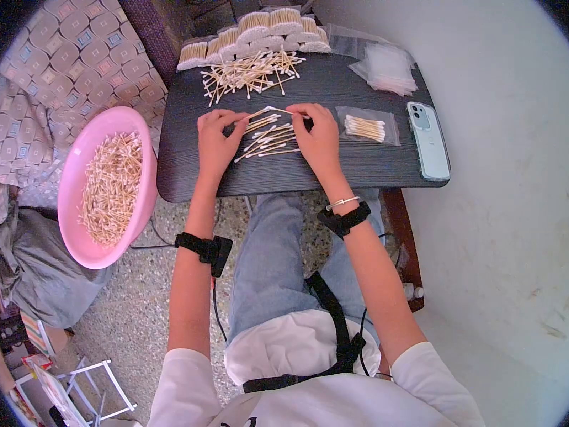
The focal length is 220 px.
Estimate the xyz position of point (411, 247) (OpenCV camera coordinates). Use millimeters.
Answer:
(479, 124, 720)

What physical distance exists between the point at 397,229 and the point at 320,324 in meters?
0.58

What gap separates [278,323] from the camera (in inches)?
14.97

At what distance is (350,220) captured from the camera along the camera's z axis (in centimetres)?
31.3

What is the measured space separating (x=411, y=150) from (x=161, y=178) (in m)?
0.47

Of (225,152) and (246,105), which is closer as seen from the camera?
(225,152)

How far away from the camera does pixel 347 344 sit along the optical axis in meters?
0.34

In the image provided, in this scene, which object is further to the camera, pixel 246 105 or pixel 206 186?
pixel 246 105

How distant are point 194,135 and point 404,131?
39.5 cm

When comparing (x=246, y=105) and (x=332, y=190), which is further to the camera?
(x=246, y=105)

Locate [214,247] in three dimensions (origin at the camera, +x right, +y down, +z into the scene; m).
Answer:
(-0.111, 0.053, 0.327)

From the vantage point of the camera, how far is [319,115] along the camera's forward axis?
0.987ft

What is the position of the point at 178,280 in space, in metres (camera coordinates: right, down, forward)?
(-0.155, 0.095, 0.279)

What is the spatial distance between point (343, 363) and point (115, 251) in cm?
45.8

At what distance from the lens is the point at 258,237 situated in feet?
1.75

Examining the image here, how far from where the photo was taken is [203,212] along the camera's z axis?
309 millimetres

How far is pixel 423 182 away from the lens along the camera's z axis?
348 millimetres

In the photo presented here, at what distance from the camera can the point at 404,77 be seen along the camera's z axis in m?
0.35

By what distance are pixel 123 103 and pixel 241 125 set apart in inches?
14.96

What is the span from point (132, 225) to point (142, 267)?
0.69 metres

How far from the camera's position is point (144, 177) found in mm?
315
